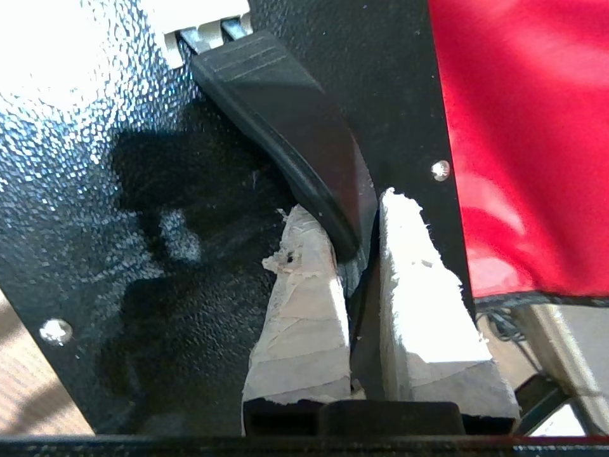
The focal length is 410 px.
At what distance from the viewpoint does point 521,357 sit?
0.520 m

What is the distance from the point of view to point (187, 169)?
12.5 cm

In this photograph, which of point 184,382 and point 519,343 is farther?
point 519,343

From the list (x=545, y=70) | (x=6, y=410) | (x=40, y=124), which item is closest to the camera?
(x=40, y=124)

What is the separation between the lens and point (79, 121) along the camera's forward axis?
111mm

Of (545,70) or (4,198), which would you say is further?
(545,70)

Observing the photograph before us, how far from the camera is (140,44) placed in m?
0.114

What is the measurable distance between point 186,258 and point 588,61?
0.223m

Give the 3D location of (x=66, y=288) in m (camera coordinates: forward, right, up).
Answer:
(0.119, -0.068, -0.017)

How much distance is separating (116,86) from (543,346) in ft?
1.673

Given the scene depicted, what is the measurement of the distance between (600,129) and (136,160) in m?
0.242

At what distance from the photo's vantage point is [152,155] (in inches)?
4.74

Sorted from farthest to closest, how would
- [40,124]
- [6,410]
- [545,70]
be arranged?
[6,410]
[545,70]
[40,124]

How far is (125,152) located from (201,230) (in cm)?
3.1

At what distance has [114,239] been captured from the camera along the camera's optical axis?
0.121 m

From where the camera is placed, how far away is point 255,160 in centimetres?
13.4

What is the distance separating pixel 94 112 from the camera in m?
0.112

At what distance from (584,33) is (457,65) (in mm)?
67

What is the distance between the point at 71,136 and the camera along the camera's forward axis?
0.111 m

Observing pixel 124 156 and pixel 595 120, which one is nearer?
pixel 124 156

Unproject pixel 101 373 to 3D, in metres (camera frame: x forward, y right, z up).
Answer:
(0.129, -0.063, -0.045)

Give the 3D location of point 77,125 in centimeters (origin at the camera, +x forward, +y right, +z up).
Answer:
(11.1, -6.0, 2.7)

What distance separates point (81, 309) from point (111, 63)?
70 mm
